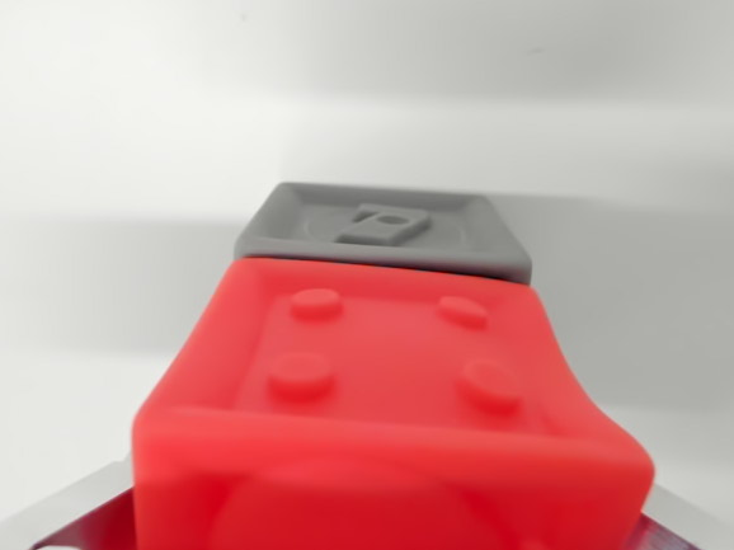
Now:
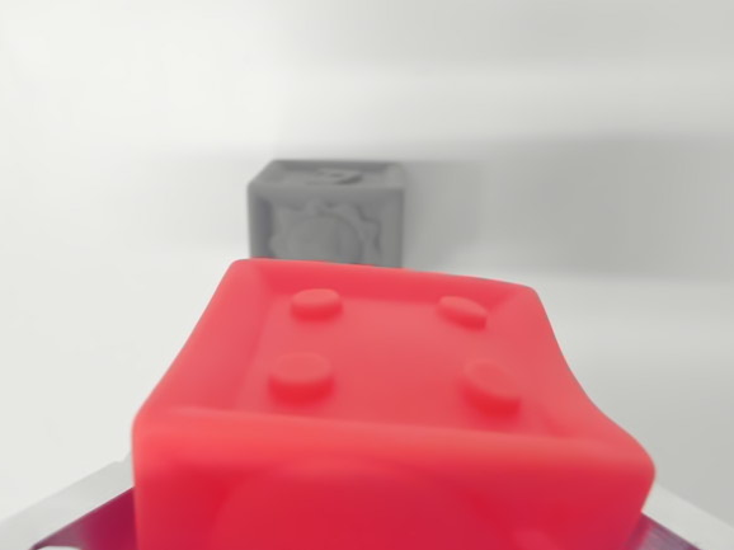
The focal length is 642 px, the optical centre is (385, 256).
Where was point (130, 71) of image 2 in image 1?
[47, 25]
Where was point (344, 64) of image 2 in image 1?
[410, 28]
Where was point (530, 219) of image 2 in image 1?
[693, 294]
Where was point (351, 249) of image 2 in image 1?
hidden
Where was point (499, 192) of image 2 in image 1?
[648, 250]
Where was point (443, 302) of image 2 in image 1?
moved
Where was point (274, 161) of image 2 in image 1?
[284, 186]
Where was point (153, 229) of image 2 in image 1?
[82, 285]
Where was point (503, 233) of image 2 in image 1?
[647, 314]
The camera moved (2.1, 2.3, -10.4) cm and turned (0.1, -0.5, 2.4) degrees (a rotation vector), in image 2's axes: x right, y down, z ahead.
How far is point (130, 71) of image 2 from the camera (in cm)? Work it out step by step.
In image 1: (47, 25)
Lens distortion: small
Corrected for the turn = (47, 25) rotated by (-0.1, 0.5, -2.4) degrees = (45, 41)
Shift in x = 45 - 130 = -85 px
Pixels from centre = 45 - 385 = -340 px
Depth = (focal length * move right - pixels from centre * move ahead) / shift = (642 * 2.1 - (-340) * (-10.4)) / (-85) = (1348.2 - 3536) / (-85) = -2187.8 / (-85) = 25.7 cm
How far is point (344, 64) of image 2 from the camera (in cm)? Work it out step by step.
In image 1: (410, 28)
Lens distortion: small
Corrected for the turn = (410, 28) rotated by (-0.1, 0.5, -2.4) degrees = (406, 28)
Shift in x = 406 - 344 = 62 px
Pixels from centre = 406 - 385 = 21 px
Depth = (focal length * move right - pixels from centre * move ahead) / shift = (642 * 2.1 - 21 * (-10.4)) / 62 = (1348.2 - (-218.4)) / 62 = 1566.6 / 62 = 25.3 cm
